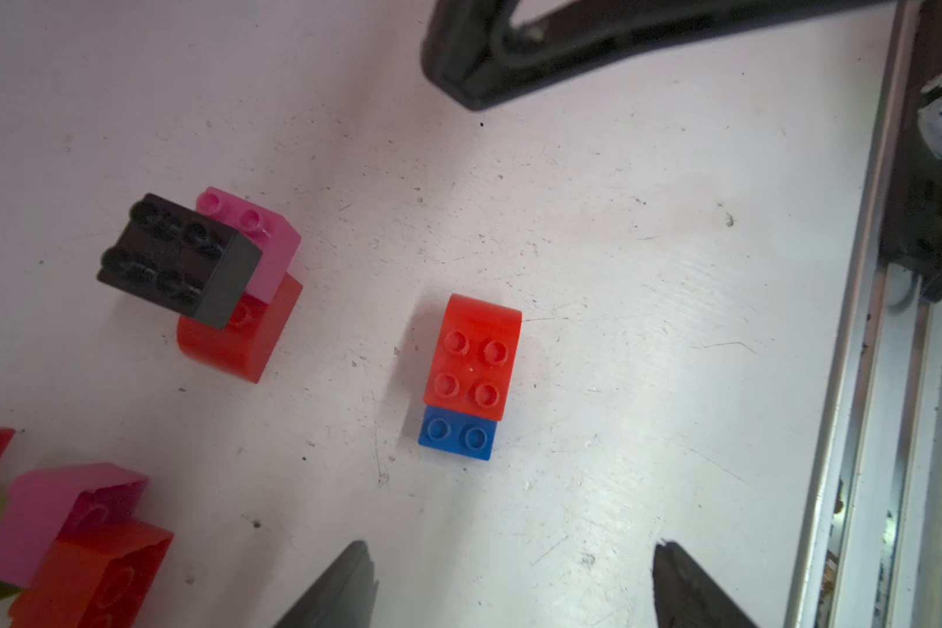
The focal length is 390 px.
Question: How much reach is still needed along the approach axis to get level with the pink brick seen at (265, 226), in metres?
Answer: 0.093 metres

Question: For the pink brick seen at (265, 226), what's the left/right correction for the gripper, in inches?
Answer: 3.7 inches left

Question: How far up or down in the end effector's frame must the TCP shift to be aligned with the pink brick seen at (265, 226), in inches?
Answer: 2.3 inches up

